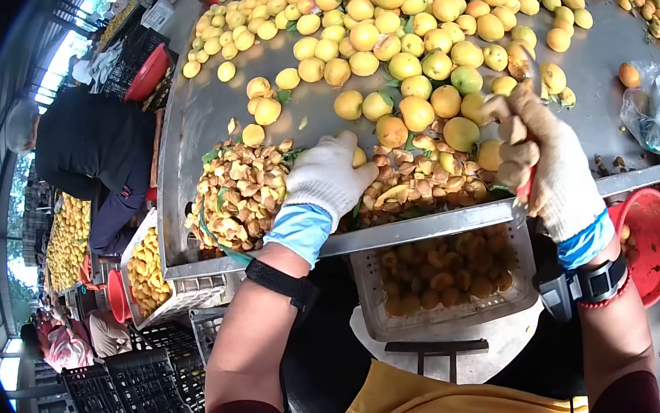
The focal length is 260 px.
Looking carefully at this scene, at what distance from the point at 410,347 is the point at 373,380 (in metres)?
0.427

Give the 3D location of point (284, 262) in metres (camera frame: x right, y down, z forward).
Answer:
(-0.049, 0.057, 0.268)

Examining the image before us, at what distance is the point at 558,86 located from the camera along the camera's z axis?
0.852ft

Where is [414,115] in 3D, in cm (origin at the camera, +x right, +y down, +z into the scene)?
(11.1, -12.6, 33.1)

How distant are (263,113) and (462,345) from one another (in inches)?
31.43

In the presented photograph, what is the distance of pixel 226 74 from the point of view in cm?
56.0

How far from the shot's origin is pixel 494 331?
2.019 ft

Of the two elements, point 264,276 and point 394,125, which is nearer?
point 264,276

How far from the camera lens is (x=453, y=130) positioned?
313 millimetres

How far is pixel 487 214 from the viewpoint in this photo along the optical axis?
0.881ft

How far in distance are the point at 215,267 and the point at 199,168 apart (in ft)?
0.861

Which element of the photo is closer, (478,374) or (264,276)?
(264,276)

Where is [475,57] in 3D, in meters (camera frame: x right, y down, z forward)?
(0.218, -0.244, 0.321)

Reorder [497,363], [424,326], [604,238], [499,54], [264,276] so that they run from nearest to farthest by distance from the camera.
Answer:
[604,238], [264,276], [499,54], [424,326], [497,363]

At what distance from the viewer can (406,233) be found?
30.8 cm

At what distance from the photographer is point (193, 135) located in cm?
60.4

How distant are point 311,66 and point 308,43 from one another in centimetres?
6.7

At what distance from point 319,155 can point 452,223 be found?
18.1 cm

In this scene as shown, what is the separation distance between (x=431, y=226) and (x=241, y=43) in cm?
62.7

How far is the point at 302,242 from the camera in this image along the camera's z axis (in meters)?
0.270

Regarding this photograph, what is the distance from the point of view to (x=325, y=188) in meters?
0.293

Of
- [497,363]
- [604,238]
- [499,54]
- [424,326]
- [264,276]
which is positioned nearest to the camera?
[604,238]

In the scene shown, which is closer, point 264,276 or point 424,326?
point 264,276
